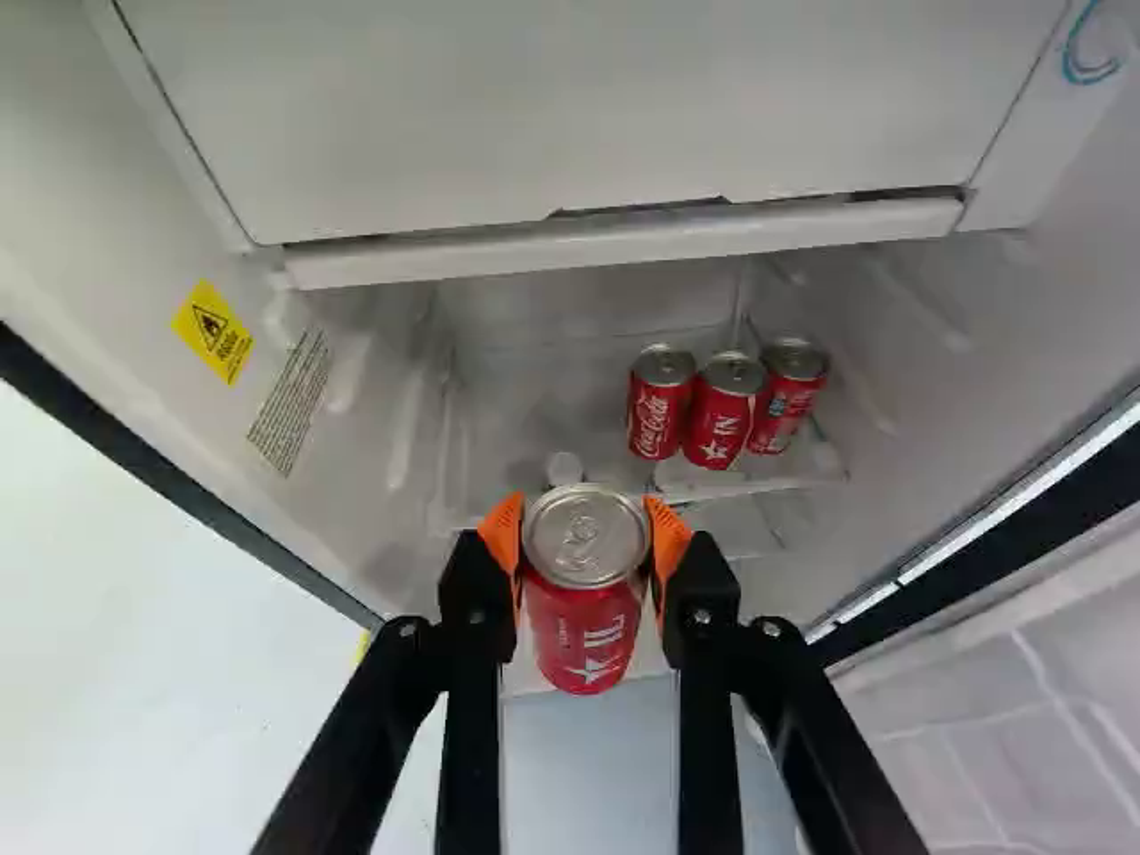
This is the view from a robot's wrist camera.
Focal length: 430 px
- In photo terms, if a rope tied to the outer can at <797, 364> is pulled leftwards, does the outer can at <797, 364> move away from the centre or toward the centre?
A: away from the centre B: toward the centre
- B
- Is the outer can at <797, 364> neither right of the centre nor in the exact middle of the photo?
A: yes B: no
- B
